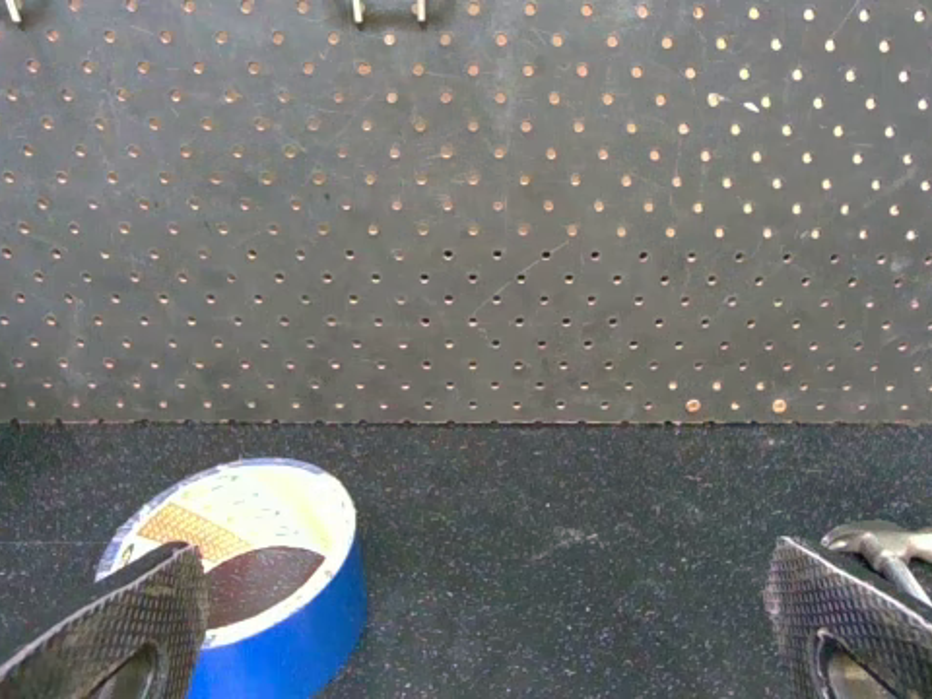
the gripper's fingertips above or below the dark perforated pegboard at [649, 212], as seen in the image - below
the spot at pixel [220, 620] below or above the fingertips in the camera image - below
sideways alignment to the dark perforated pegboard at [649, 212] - right by 79 mm
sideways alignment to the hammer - right by 165 mm
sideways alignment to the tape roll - left by 102 mm
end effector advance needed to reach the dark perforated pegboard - 254 mm
